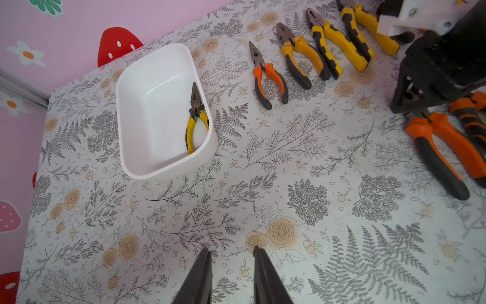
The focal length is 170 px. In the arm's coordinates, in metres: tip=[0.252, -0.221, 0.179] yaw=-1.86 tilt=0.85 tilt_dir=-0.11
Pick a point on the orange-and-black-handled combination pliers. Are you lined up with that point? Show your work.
Orange-and-black-handled combination pliers: at (272, 74)
Going straight down, the gripper lands at: (261, 237)
Gap right in the image ≈ 0.037 m
Gap up in the image ≈ 0.252 m
Image right, in the arm's axes = (cos(yaw), sin(yaw)) = (cos(-1.86), sin(-1.86)) = (-0.285, -0.958)
Image up, in the arm's axes = (-sin(yaw), cos(yaw)) = (0.958, -0.285)
Move = gap right * image right + gap up * image up = 0.037 * (-0.285, -0.958) + 0.252 * (0.958, -0.285) = (0.231, -0.107) m
Target = tip + move = (0.252, -0.221) + (0.231, -0.107) = (0.483, -0.328) m
Distance to move = sqrt(0.231^2 + (-0.107)^2) = 0.255 m
Lined up (within 0.02 m)? 0.255 >= 0.02, so no
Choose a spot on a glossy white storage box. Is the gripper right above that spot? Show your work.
Glossy white storage box: at (154, 84)
Going straight down, the gripper lands at: (261, 237)
Gap right in the image ≈ -0.210 m
Gap up in the image ≈ 0.282 m
Image right, in the arm's axes = (cos(yaw), sin(yaw)) = (cos(-1.86), sin(-1.86)) = (-0.285, -0.958)
Image up, in the arm's axes = (-sin(yaw), cos(yaw)) = (0.958, -0.285)
Move = gap right * image right + gap up * image up = -0.210 * (-0.285, -0.958) + 0.282 * (0.958, -0.285) = (0.330, 0.121) m
Target = tip + move = (0.252, -0.221) + (0.330, 0.121) = (0.582, -0.100) m
Distance to move = sqrt(0.330^2 + 0.121^2) = 0.351 m
Lined up (within 0.02 m)? 0.351 >= 0.02, so no
